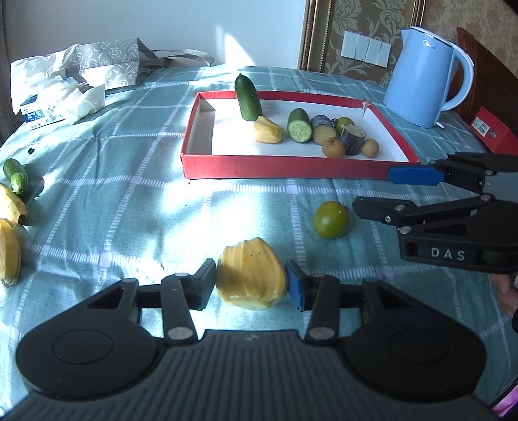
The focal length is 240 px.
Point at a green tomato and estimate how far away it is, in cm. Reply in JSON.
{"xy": [332, 215], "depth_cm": 21.0}
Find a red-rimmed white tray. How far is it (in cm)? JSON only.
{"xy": [220, 146], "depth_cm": 30.8}
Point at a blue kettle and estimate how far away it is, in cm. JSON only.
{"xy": [416, 92], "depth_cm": 40.9}
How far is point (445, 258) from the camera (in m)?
0.10
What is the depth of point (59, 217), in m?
0.22
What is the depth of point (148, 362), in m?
0.05
